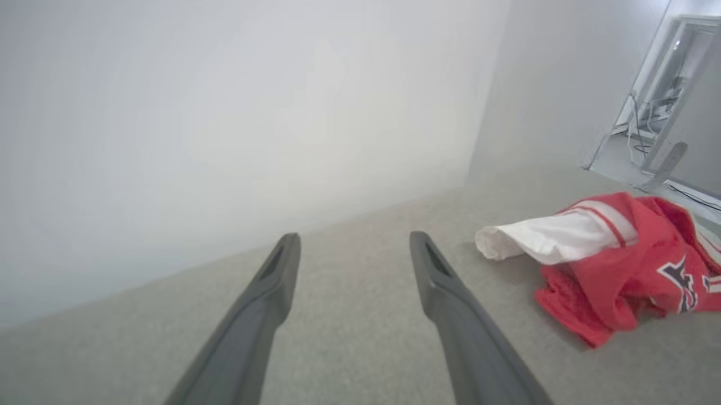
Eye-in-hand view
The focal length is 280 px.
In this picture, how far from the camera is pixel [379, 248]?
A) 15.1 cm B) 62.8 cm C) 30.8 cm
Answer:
C
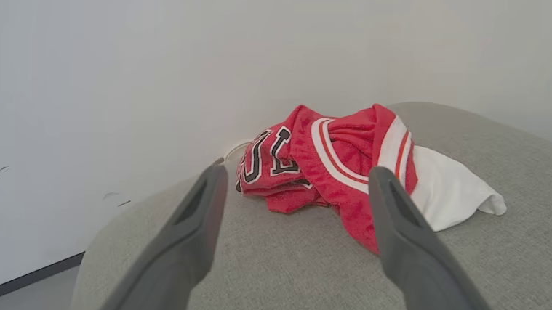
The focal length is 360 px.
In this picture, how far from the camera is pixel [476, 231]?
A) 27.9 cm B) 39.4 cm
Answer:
A
